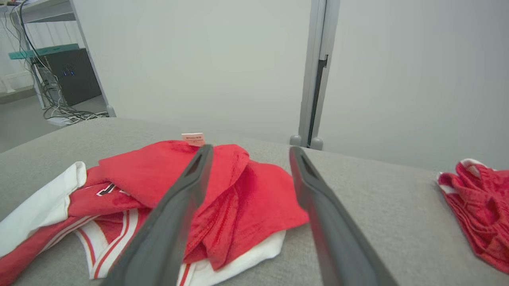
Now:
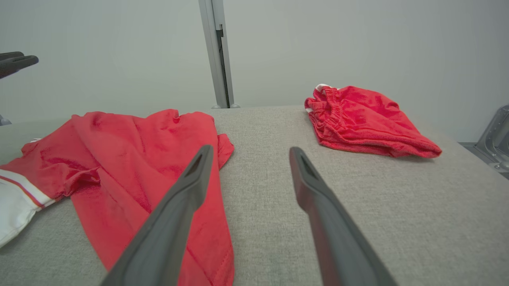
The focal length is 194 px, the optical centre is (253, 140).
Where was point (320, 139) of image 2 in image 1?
[480, 249]
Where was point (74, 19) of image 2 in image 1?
[187, 33]
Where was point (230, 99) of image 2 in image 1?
[314, 131]
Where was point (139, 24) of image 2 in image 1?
[243, 45]
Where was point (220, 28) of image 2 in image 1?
[324, 58]
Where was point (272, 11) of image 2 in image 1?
[392, 48]
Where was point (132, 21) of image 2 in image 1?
[237, 41]
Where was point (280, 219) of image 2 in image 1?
out of view
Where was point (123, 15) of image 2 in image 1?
[231, 35]
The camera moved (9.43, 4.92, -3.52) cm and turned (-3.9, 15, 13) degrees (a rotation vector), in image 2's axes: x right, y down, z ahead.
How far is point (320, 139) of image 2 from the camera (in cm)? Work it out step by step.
Match in image 1: (480, 249)
Lens distortion: too large to triangulate
Estimated depth ≈ 27.4 cm
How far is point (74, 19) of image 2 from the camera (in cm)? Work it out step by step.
Match in image 1: (187, 33)
Lens distortion: too large to triangulate
Estimated depth ≈ 56.0 cm
